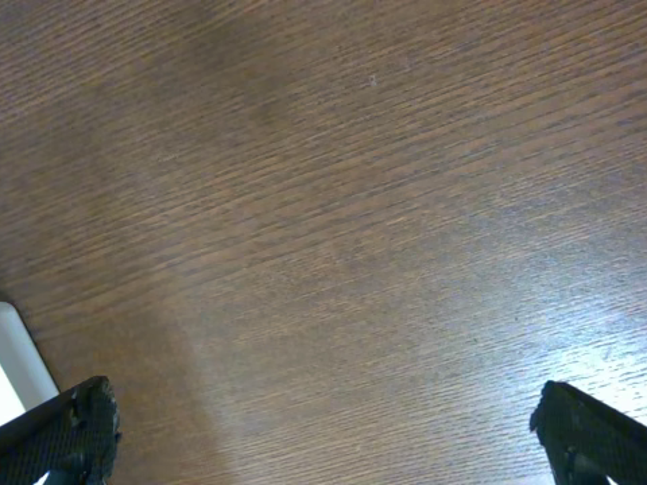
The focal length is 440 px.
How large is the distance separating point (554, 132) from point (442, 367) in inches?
4.73

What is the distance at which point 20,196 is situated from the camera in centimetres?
21.7

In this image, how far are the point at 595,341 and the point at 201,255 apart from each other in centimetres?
19.3

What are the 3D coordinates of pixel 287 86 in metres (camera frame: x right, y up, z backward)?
(-0.016, 0.069, -0.195)

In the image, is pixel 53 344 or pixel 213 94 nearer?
pixel 213 94

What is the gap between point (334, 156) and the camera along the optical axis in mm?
199

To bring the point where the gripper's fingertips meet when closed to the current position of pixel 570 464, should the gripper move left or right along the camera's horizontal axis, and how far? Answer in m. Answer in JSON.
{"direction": "right", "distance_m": 0.047}

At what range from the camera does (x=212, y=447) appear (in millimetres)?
238

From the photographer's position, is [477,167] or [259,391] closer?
[477,167]

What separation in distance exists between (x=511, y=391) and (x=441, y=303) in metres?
0.06

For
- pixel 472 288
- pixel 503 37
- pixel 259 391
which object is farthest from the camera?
pixel 259 391

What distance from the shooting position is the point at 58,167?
0.697ft

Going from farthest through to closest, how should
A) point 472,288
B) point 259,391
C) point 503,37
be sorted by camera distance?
point 259,391 → point 472,288 → point 503,37

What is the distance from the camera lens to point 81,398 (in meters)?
0.08

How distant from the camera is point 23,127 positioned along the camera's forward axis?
0.21m

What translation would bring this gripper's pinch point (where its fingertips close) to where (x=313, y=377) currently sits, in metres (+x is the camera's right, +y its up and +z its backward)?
(-0.005, -0.035, -0.128)

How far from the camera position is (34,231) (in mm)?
221

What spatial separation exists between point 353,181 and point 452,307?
0.251ft

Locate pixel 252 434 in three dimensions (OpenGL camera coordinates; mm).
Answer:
(-38, -103, -234)

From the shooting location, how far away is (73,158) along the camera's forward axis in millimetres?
211

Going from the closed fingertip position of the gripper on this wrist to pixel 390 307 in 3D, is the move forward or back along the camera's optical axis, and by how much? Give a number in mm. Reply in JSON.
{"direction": "forward", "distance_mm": 117}

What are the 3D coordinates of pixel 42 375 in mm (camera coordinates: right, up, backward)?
(-148, -70, -229)

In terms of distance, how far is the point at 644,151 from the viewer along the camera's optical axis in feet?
0.61

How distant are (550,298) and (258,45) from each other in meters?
0.18

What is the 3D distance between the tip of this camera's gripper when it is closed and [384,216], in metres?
0.12

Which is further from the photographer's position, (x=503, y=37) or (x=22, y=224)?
(x=22, y=224)

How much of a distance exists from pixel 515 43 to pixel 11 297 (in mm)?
274
